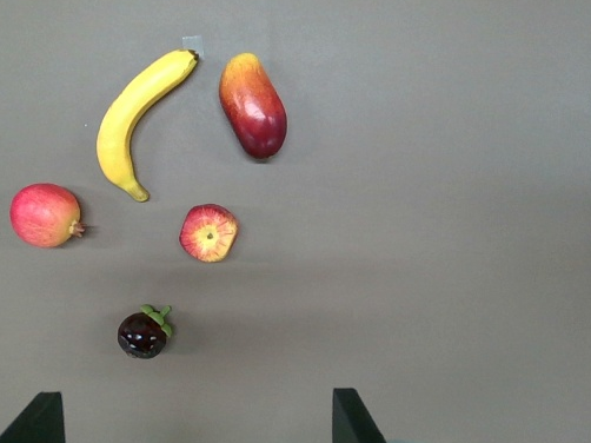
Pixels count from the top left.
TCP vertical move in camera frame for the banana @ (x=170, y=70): up
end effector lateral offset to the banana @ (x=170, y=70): left 5.9 centimeters
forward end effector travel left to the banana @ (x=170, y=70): 38.0 centimeters
